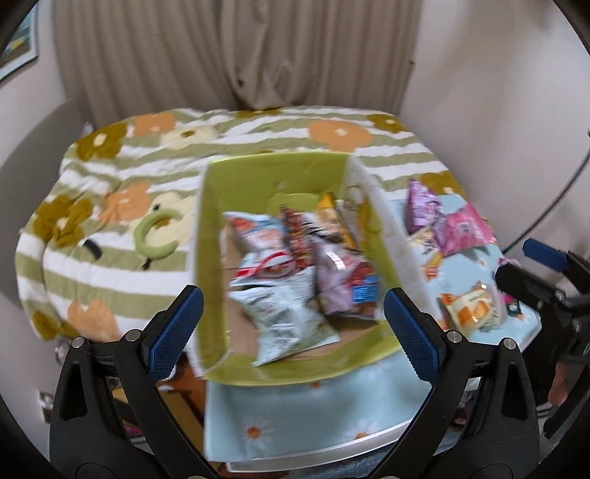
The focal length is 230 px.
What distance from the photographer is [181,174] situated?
0.740 m

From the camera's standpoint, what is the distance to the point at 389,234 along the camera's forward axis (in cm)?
27.4

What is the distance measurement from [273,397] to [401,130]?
4.036ft

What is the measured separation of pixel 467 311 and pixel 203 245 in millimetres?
402

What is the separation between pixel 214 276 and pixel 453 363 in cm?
27.6

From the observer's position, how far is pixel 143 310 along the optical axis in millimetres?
463

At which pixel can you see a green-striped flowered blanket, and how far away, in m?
(111, 206), 0.624 m

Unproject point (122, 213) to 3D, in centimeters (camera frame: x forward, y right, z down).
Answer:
(61.9, -59.2, -5.0)

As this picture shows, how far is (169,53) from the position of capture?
0.728m

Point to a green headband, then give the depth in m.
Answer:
(141, 236), 0.565 m

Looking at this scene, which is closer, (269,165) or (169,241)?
(269,165)

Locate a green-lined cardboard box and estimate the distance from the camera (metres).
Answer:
(275, 177), 0.359 metres

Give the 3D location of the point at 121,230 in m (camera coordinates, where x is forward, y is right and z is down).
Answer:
(0.578, -0.558, 0.006)

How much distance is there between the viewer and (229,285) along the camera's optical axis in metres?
0.314

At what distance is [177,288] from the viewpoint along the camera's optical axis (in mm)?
504

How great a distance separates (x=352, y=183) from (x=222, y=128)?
2.699ft

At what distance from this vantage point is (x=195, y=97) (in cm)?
96.7

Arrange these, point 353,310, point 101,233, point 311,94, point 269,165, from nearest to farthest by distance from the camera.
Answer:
point 353,310 < point 269,165 < point 101,233 < point 311,94

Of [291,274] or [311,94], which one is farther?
[311,94]

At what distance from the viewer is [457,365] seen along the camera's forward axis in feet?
0.160
